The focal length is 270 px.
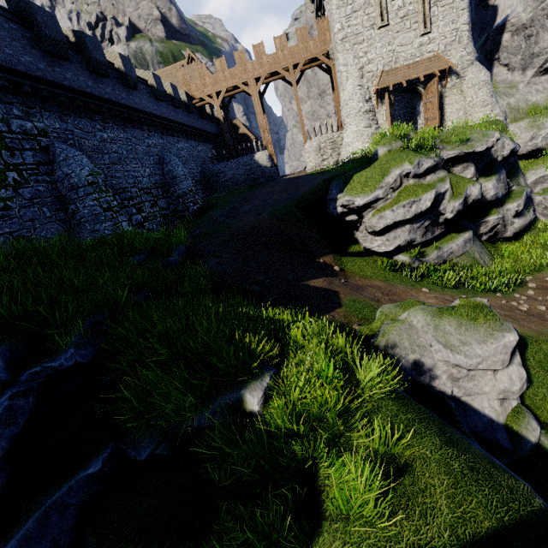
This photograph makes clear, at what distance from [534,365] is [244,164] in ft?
90.8

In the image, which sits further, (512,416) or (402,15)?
(402,15)

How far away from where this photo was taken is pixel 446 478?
354 centimetres

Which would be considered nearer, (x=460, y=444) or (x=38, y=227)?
(x=460, y=444)

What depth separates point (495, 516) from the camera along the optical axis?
3307 mm

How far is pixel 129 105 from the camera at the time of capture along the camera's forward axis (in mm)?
18562

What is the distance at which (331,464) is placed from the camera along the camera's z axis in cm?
384

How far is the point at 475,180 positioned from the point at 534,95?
18.1 metres

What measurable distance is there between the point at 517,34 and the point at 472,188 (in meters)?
24.1

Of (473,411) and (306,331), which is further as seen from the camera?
(473,411)

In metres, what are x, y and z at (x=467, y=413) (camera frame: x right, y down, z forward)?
(4.54, 3.27, 6.45)

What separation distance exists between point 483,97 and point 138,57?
80.1 meters

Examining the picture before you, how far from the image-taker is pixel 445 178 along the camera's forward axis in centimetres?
1418

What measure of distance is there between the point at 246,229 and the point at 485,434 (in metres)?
12.3

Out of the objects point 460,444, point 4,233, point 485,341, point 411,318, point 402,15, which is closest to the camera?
point 460,444

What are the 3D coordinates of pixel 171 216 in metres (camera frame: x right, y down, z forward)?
(-8.27, -4.67, 22.16)

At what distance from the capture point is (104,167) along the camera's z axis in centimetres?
1596

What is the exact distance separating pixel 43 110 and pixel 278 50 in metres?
21.7

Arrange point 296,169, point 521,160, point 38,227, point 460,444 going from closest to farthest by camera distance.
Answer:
point 460,444
point 38,227
point 521,160
point 296,169

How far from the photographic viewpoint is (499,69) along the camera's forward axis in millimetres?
27391

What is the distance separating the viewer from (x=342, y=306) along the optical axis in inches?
389

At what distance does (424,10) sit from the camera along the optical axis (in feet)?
69.3

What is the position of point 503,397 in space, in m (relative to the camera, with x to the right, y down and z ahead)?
(5.40, 2.92, 6.46)
